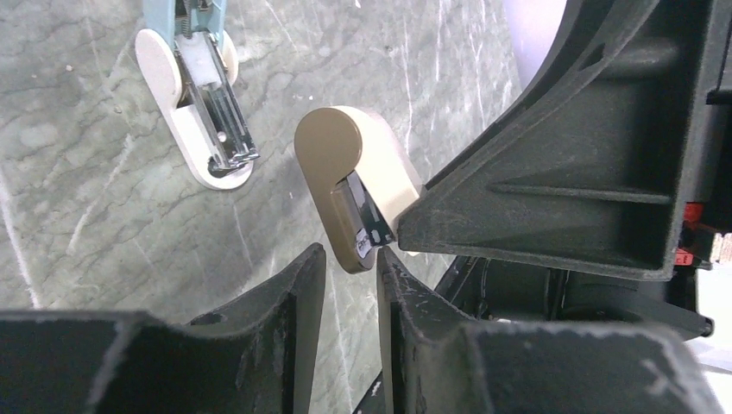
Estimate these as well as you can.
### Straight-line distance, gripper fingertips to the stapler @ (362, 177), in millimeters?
34 millimeters

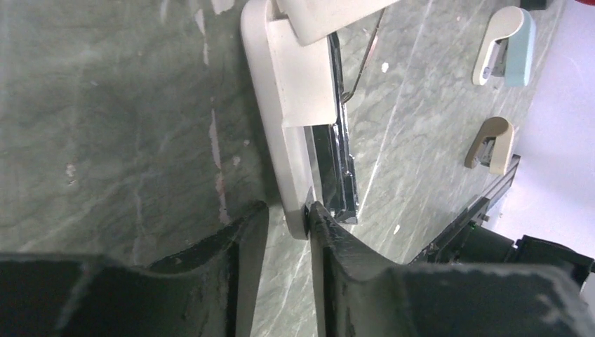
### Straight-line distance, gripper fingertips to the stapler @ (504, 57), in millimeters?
257 millimeters

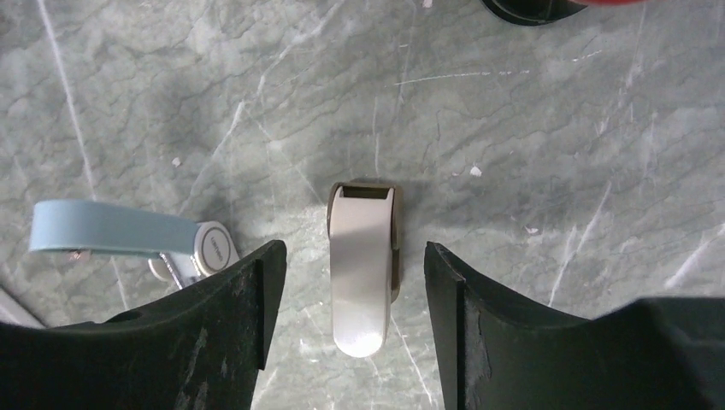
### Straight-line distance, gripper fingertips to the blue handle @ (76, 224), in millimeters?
93 millimeters

